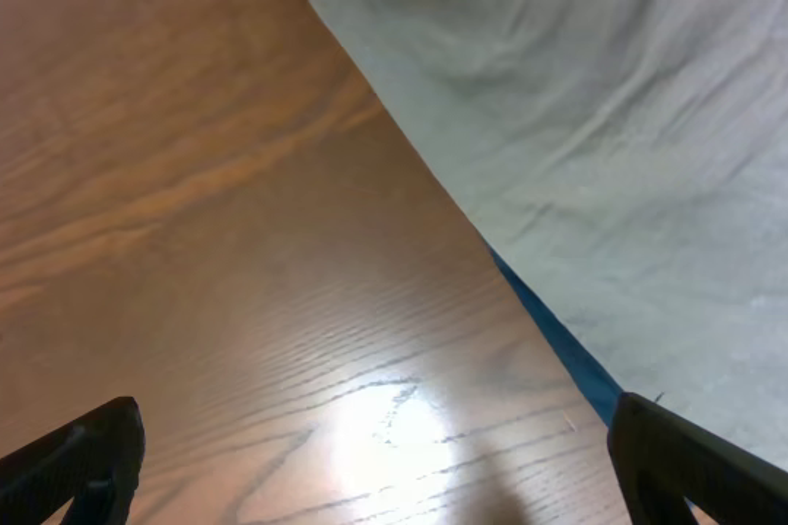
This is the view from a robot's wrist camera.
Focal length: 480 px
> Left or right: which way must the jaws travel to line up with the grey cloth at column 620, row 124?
right
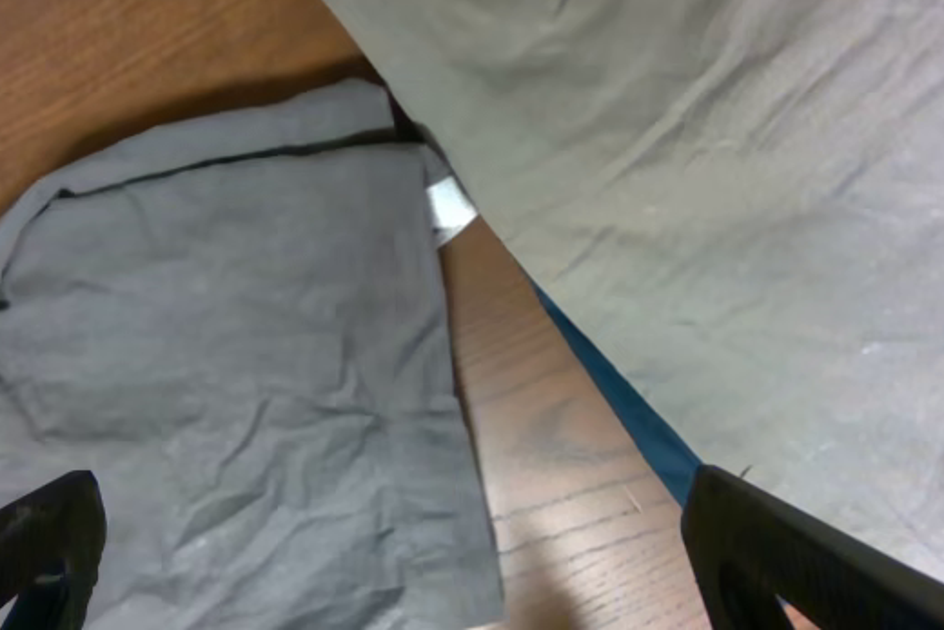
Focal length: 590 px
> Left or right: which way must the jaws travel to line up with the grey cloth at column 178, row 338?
left
